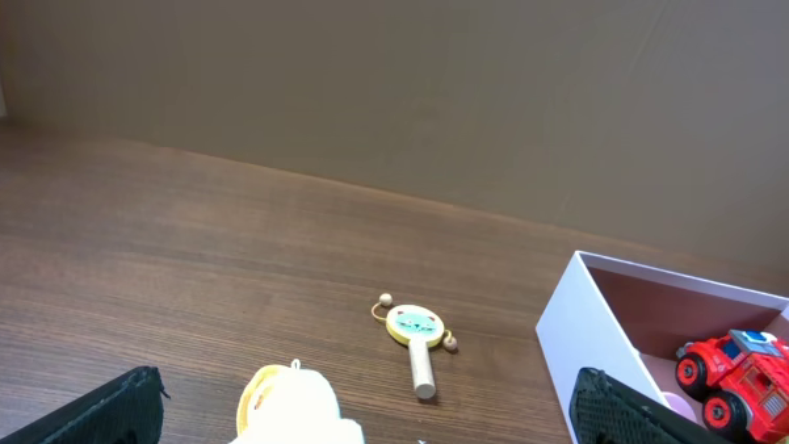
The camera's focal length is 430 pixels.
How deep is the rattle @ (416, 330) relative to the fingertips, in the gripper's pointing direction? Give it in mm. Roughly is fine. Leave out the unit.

216

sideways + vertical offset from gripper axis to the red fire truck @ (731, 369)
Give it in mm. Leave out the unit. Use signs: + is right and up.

[+290, -171]

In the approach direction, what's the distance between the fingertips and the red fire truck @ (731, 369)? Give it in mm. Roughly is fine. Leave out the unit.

186

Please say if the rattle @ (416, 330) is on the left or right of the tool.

right

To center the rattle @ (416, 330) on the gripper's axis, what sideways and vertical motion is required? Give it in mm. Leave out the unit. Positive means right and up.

[+40, -155]

